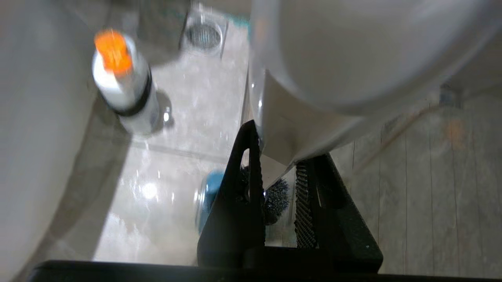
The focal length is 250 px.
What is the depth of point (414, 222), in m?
0.633
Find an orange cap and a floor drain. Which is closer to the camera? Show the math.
Orange cap: at (110, 44), depth ≈ 27.8 cm
Floor drain: at (202, 33), depth ≈ 61.2 cm
Depths: 27.8 < 61.2
Answer: orange cap
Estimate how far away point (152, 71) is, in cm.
55.9
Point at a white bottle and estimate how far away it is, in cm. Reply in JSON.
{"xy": [120, 67], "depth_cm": 27.3}
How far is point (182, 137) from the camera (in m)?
0.546
